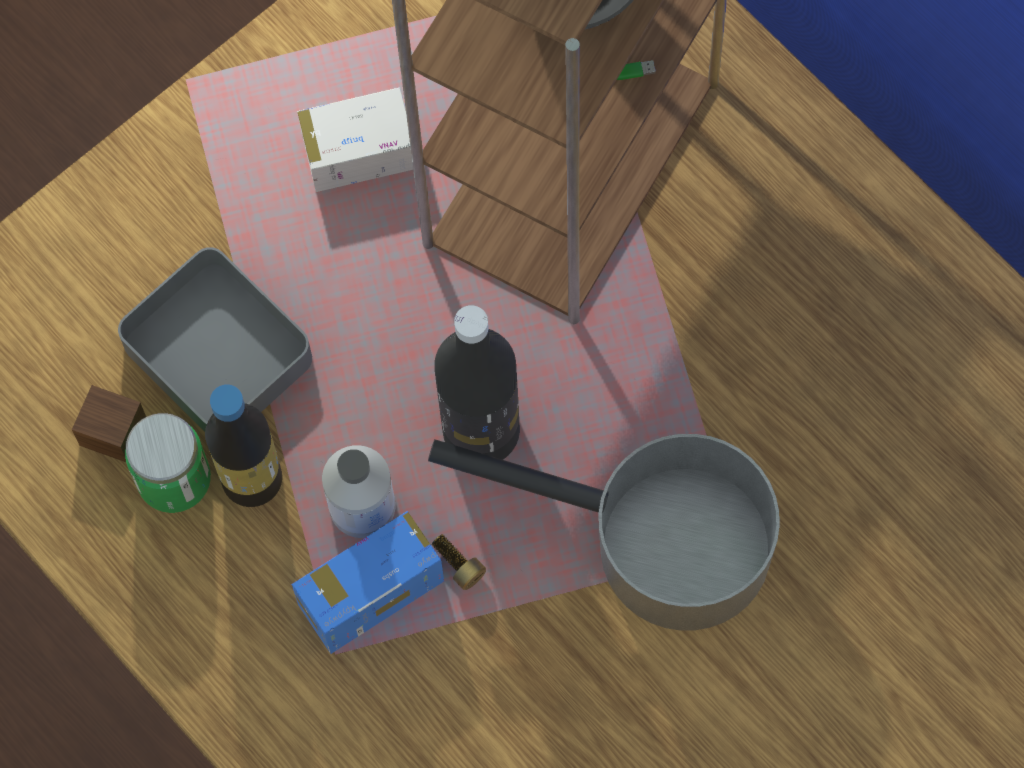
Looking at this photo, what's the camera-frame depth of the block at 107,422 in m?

about 2.98 meters

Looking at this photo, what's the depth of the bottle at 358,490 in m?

about 2.89 meters

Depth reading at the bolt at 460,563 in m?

about 2.96 meters

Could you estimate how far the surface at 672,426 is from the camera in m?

about 3.02 meters

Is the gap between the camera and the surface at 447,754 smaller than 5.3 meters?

yes

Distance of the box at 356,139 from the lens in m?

about 3.07 meters

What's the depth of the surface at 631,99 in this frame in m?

about 2.91 meters

